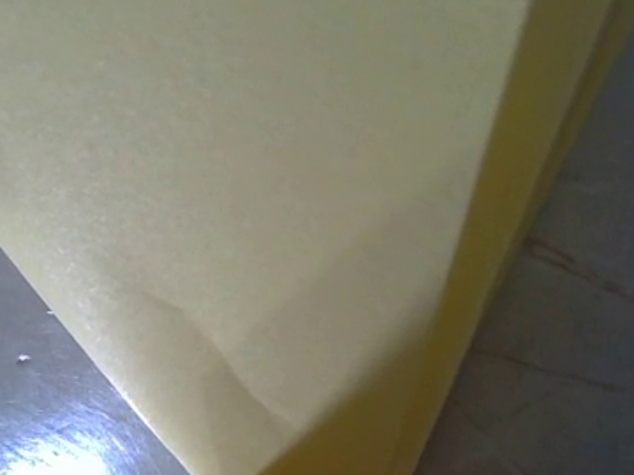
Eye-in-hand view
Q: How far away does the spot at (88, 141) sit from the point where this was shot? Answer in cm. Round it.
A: Looks like 7 cm.
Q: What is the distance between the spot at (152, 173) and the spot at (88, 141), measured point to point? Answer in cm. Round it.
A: Roughly 1 cm.
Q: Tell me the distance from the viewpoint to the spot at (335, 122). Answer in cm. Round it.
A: 6 cm from the camera.
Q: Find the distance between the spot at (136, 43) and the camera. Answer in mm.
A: Looks like 66 mm.
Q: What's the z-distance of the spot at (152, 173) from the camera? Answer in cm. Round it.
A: Approximately 7 cm.
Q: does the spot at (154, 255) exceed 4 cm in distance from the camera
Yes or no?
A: yes
